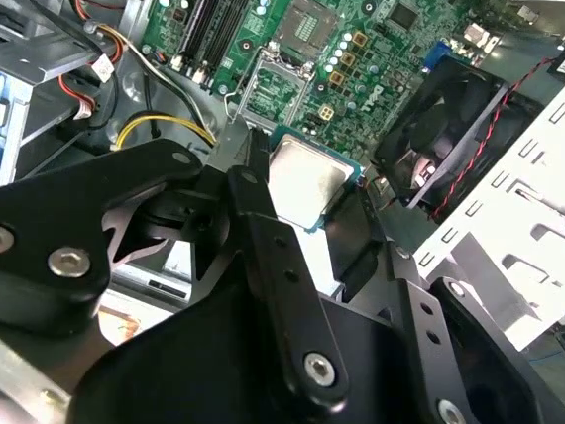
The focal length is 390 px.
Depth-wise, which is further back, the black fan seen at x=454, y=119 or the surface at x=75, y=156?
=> the surface at x=75, y=156
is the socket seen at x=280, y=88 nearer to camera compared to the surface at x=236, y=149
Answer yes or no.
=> no
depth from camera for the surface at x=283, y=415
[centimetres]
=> 6.2 cm
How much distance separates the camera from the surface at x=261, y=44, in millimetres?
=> 330 mm
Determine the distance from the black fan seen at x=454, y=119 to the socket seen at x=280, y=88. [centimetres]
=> 15.7 cm
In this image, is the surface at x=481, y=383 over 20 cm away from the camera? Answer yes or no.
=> no
